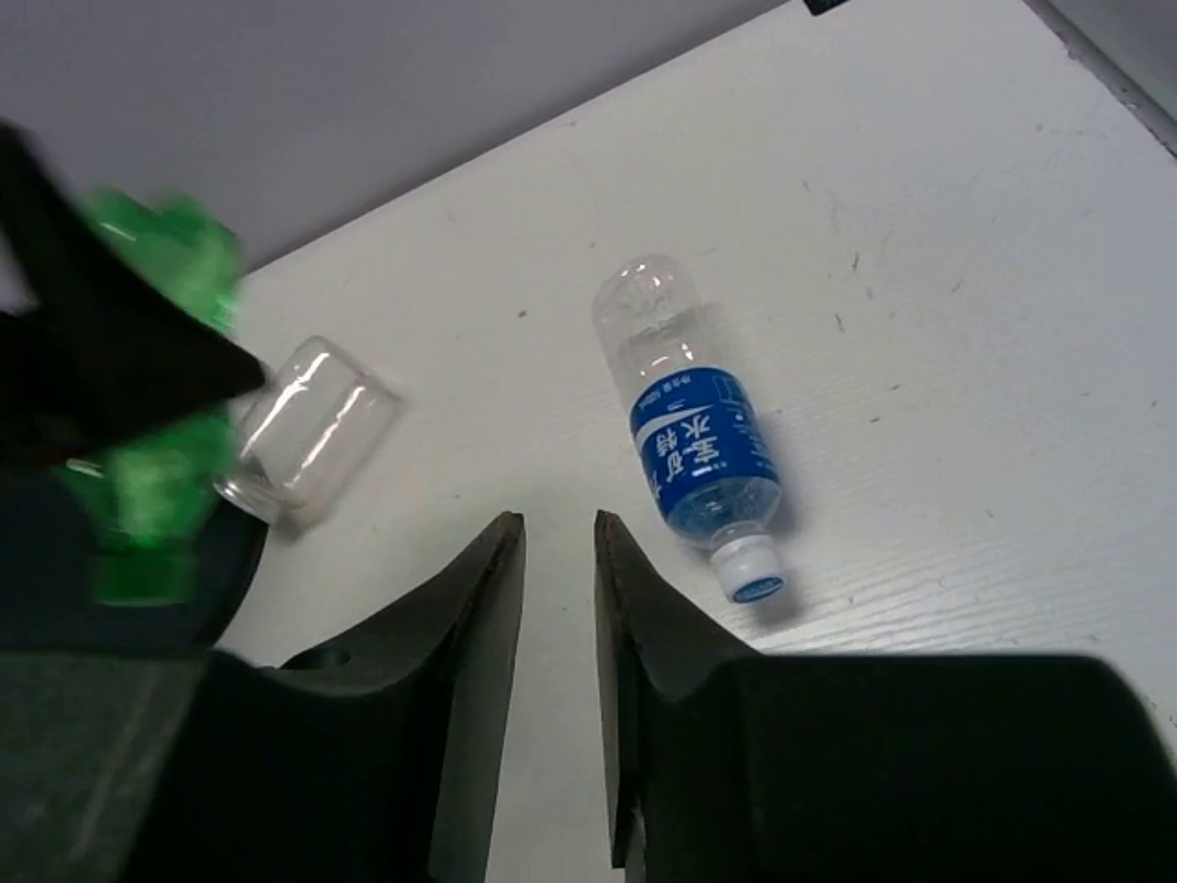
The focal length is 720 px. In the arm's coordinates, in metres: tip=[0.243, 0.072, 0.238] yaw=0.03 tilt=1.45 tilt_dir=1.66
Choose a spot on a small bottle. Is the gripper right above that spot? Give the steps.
Small bottle: at (712, 479)
Going straight down, the gripper lands at: (788, 727)
Error right in the picture ≈ -0.009 m
Error up in the picture ≈ 0.100 m
Picture right, in the arm's axes = (cos(yaw), sin(yaw)) = (cos(0.03), sin(0.03)) = (1.000, 0.030)
Picture up, in the arm's axes = (-sin(yaw), cos(yaw)) = (-0.030, 1.000)
Move = error right × picture right + error up × picture up = -0.009 × (1.000, 0.030) + 0.100 × (-0.030, 1.000) = (-0.012, 0.100) m
New position = tip + move = (0.243, 0.072) + (-0.012, 0.100) = (0.231, 0.172) m
Distance to move = √((-0.012)² + 0.100²) = 0.101 m
Lined up (within 0.02 m)? 0.101 ≥ 0.02, so no
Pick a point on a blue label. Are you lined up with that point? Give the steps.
Blue label: at (692, 424)
Going straight down, the gripper lands at: (788, 727)
Error right in the picture ≈ -0.016 m
Error up in the picture ≈ 0.132 m
Picture right, in the arm's axes = (cos(yaw), sin(yaw)) = (cos(0.03), sin(0.03)) = (1.000, 0.030)
Picture up, in the arm's axes = (-sin(yaw), cos(yaw)) = (-0.030, 1.000)
Move = error right × picture right + error up × picture up = -0.016 × (1.000, 0.030) + 0.132 × (-0.030, 1.000) = (-0.020, 0.132) m
New position = tip + move = (0.243, 0.072) + (-0.020, 0.132) = (0.223, 0.204) m
Distance to move = √((-0.020)² + 0.132²) = 0.134 m
Lined up (within 0.02 m)? 0.134 ≥ 0.02, so no
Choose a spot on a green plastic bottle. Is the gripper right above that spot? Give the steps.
Green plastic bottle: at (144, 492)
Going straight down, the gripper lands at: (788, 727)
Error right in the picture ≈ -0.177 m
Error up in the picture ≈ 0.056 m
Picture right, in the arm's axes = (cos(yaw), sin(yaw)) = (cos(0.03), sin(0.03)) = (1.000, 0.030)
Picture up, in the arm's axes = (-sin(yaw), cos(yaw)) = (-0.030, 1.000)
Move = error right × picture right + error up × picture up = -0.177 × (1.000, 0.030) + 0.056 × (-0.030, 1.000) = (-0.179, 0.051) m
New position = tip + move = (0.243, 0.072) + (-0.179, 0.051) = (0.064, 0.123) m
Distance to move = √((-0.179)² + 0.051²) = 0.186 m
Lined up (within 0.02 m)? 0.186 ≥ 0.02, so no
